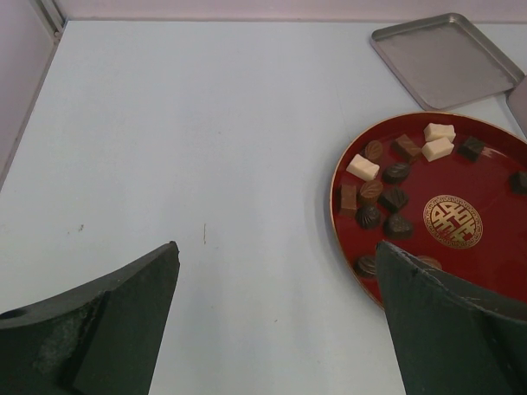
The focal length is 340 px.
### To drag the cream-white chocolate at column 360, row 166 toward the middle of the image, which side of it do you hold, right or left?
left

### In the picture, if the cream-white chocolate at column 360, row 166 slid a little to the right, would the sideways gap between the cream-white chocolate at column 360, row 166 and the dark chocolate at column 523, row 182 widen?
no

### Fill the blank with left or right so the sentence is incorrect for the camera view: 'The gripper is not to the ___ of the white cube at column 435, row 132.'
left

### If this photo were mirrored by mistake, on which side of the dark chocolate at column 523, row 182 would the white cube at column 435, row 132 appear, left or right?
right

